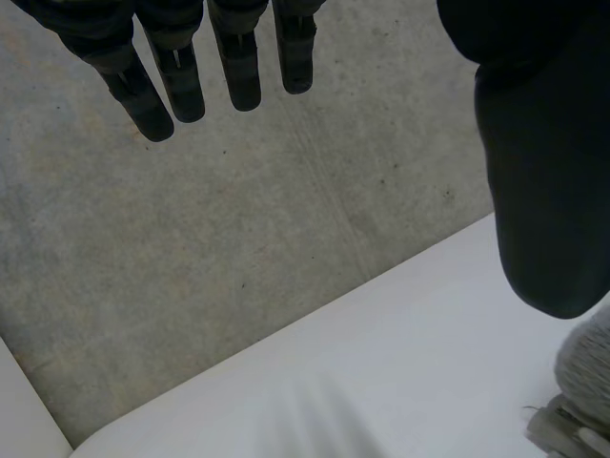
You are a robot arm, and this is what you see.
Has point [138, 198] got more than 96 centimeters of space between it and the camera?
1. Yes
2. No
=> 2. No
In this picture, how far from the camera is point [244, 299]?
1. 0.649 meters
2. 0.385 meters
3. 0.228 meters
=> 1. 0.649 meters
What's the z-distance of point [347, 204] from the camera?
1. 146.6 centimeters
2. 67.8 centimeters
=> 2. 67.8 centimeters
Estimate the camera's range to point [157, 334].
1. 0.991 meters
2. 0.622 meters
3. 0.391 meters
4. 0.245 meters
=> 2. 0.622 meters
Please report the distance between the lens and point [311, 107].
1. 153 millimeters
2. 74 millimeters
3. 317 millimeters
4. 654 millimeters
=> 4. 654 millimeters
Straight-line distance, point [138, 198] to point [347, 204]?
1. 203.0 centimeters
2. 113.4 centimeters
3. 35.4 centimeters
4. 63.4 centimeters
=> 3. 35.4 centimeters
